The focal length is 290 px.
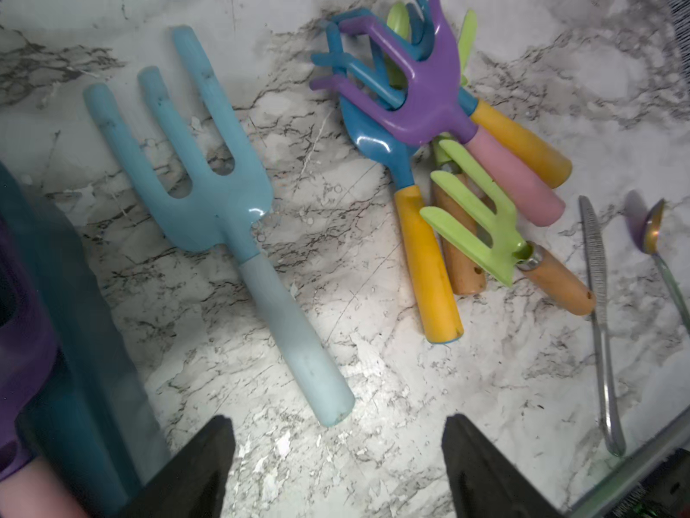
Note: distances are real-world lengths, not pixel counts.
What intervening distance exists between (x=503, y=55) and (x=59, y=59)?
0.976 ft

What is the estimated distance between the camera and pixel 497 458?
0.233 feet

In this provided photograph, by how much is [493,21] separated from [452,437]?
29.1cm

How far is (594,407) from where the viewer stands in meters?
0.263

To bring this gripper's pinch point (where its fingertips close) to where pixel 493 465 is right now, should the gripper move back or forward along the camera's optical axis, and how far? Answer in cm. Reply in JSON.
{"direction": "back", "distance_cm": 2.6}

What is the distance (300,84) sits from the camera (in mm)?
185

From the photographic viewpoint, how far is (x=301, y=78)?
0.185 m

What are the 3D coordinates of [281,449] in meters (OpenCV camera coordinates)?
(-0.038, 0.106, 0.169)

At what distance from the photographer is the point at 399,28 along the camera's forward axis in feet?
0.610

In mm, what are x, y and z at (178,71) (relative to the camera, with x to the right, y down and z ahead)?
(-94, -98, 161)

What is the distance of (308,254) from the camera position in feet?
0.595

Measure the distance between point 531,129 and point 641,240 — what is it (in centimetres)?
16.1

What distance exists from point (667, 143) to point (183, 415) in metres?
0.496

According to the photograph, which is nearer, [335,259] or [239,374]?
[239,374]

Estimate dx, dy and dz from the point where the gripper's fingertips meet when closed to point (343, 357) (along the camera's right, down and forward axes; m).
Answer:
(0.003, 0.007, 0.092)

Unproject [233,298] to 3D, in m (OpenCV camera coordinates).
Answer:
(-0.065, 0.022, 0.164)

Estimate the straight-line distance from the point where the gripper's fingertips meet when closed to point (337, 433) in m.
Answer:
0.101

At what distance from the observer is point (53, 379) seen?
121 millimetres

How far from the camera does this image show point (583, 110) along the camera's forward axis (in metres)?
0.275

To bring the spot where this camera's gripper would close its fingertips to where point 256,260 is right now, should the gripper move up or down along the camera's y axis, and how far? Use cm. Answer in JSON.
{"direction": "up", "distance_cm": 5.1}

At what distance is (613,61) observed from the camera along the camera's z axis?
0.961ft

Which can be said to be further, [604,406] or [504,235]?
[604,406]

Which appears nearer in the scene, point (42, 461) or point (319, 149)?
point (42, 461)

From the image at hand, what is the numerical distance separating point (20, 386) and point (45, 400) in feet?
0.038

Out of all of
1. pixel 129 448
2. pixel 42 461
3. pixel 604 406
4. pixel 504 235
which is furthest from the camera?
pixel 604 406

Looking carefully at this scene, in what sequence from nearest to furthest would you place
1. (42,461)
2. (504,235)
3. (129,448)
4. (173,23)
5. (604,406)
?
(129,448) < (42,461) < (173,23) < (504,235) < (604,406)

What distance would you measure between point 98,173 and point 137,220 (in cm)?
2.8
